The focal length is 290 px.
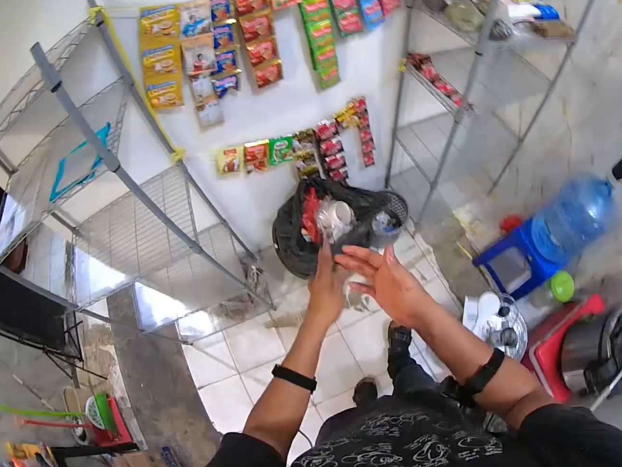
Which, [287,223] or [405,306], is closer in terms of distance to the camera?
[405,306]

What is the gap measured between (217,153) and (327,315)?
68.2cm

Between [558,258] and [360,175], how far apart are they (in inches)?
41.29

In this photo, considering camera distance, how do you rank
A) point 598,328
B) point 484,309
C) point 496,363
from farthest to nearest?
point 484,309
point 598,328
point 496,363

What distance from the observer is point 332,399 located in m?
1.29

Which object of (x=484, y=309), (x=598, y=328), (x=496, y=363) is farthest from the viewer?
(x=484, y=309)

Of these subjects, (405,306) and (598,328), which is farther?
(598,328)

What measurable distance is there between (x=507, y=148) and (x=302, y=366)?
4.988 ft

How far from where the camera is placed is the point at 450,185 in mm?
1553

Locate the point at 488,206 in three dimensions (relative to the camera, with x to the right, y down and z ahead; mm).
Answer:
(1076, -149, 1550)

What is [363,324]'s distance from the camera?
4.662ft

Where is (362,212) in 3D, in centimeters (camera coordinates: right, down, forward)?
(19.4, -8.0, 110.3)

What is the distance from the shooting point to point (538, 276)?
1044 millimetres

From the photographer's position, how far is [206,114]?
2.624 ft

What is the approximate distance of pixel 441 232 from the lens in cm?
156.3

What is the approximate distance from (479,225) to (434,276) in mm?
443

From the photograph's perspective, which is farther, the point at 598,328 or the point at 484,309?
the point at 484,309

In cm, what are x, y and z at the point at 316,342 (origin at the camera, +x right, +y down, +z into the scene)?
(0.4, 19.2, 49.4)

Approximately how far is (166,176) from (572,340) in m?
1.68

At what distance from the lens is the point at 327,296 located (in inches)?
20.22

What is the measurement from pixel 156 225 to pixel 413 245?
129.4 centimetres

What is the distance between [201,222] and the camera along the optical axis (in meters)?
1.18

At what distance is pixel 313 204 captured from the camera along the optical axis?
1.20 metres
